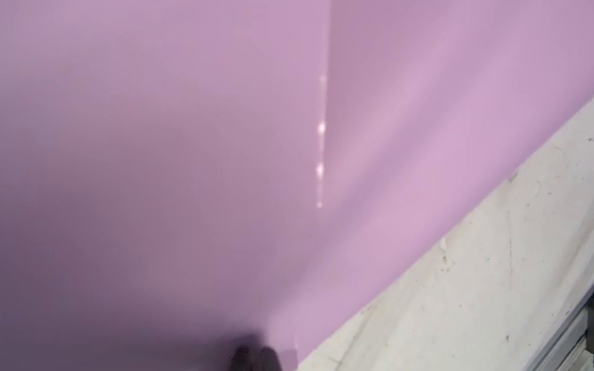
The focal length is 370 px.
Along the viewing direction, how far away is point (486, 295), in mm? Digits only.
174
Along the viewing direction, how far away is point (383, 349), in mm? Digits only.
141
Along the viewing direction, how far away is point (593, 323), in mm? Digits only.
271
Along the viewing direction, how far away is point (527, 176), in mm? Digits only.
163
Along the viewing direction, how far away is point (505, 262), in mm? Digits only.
175
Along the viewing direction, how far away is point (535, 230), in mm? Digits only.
183
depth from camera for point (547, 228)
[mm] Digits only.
190
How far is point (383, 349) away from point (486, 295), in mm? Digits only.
61
